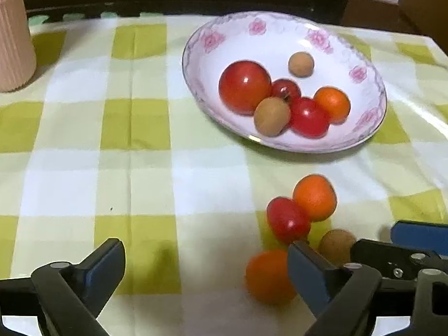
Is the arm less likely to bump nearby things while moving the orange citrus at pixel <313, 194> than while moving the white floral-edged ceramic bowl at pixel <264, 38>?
yes
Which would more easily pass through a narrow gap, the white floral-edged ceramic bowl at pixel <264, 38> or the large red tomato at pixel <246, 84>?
the large red tomato
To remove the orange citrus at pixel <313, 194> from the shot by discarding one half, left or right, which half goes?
right
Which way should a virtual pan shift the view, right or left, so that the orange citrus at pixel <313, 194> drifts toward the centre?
right
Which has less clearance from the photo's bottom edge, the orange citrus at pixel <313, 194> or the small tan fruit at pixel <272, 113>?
the orange citrus
